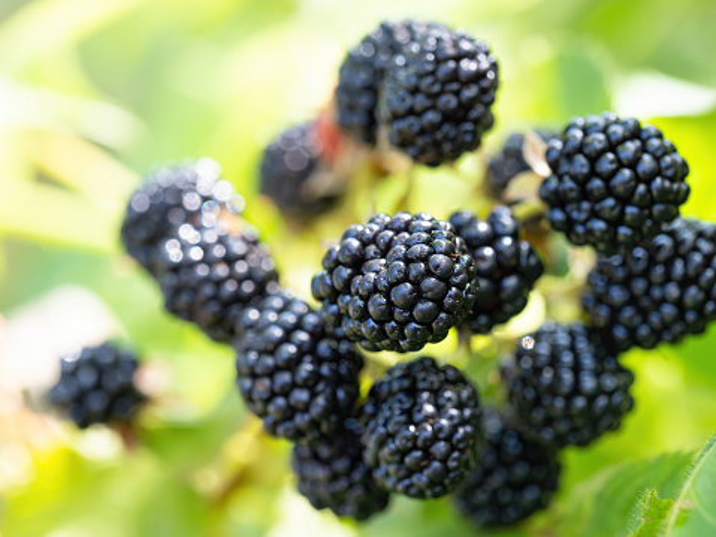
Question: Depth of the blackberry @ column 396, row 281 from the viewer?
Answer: 16.4 cm

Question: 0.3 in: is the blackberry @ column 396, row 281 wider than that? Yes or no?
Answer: Yes

